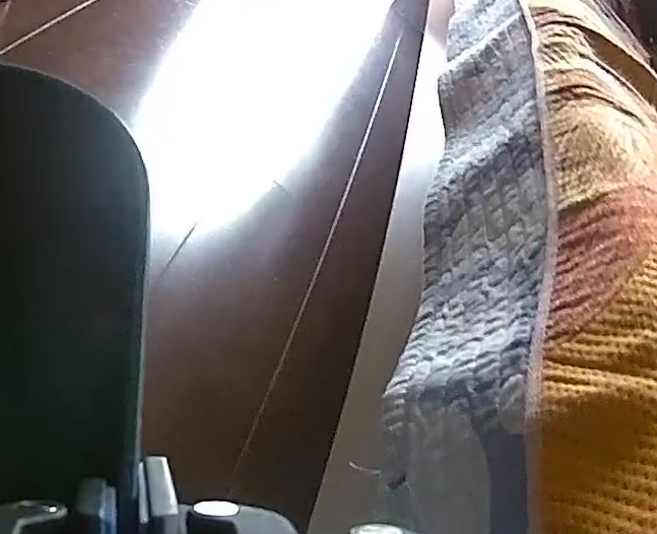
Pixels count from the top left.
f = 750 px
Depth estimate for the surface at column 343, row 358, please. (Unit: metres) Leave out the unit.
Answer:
0.753
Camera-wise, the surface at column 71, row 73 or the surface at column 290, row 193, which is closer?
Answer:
surface at column 71, row 73
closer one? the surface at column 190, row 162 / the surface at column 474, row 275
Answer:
surface at column 474, row 275
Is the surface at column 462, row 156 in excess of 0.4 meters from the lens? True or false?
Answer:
True
